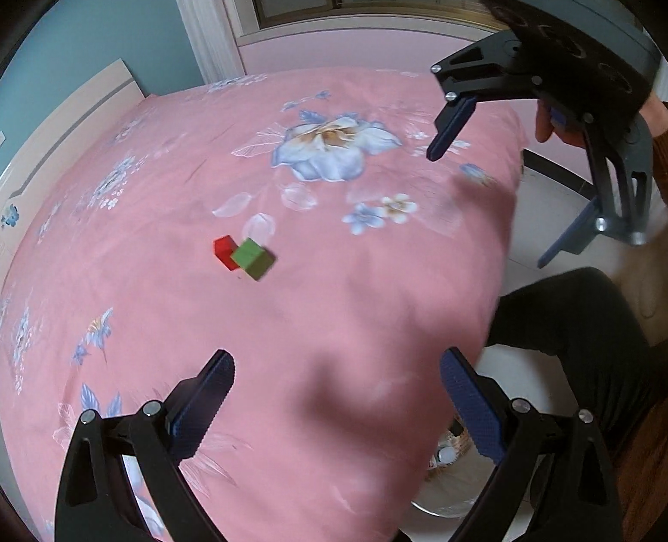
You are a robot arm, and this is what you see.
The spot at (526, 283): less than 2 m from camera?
yes

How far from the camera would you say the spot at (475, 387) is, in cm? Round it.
8 cm

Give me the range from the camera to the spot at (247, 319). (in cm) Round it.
25 cm

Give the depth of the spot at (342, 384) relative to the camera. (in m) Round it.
0.18 m

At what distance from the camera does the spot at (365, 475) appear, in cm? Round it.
15 cm

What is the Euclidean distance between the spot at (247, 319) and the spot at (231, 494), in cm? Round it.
17 cm

